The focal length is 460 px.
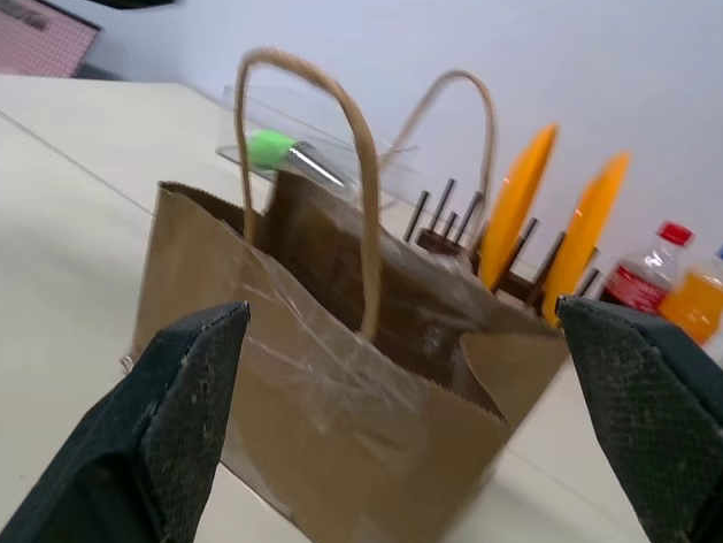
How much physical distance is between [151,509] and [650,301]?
0.55 m

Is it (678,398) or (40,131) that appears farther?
(40,131)

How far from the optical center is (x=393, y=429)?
18.0 centimetres

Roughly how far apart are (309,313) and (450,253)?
411mm

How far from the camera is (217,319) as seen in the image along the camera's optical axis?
8.5 centimetres

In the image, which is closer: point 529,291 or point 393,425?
point 393,425

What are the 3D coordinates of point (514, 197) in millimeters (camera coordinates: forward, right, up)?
(449, 151, 73)

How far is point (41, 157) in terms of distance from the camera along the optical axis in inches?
17.77

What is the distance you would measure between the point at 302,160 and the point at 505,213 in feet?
0.90

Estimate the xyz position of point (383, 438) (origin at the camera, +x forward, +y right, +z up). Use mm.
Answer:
(184, 9, -68)

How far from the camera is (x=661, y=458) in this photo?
0.228 ft

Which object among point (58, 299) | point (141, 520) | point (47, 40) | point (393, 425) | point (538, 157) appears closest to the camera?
point (141, 520)

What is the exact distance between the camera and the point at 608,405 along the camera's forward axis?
0.08 m

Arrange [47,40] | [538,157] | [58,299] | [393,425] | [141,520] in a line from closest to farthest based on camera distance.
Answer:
[141,520], [393,425], [58,299], [538,157], [47,40]

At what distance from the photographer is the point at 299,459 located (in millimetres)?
210

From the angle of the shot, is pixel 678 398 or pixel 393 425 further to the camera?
pixel 393 425

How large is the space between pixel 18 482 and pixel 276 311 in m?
0.14

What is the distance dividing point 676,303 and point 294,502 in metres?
0.48

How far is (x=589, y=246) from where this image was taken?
1.400 ft

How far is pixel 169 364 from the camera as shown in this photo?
6.9 centimetres

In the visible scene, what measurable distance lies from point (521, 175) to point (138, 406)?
0.45 metres

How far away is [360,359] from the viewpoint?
7.11 inches

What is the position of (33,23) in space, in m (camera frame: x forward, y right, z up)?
(0.920, -0.677, 0.513)
